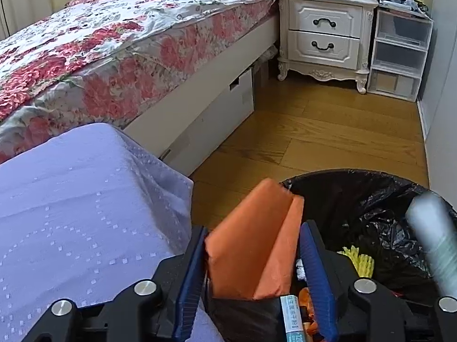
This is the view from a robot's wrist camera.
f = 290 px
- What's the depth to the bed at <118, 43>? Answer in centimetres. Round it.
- 60 centimetres
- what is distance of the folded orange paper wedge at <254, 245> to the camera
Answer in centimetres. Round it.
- 11 centimetres
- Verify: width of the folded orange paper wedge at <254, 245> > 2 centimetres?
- yes
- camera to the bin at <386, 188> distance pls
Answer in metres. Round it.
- 0.30 metres
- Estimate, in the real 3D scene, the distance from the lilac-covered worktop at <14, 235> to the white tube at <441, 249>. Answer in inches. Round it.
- 16 inches
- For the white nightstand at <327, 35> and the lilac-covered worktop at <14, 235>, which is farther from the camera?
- the white nightstand
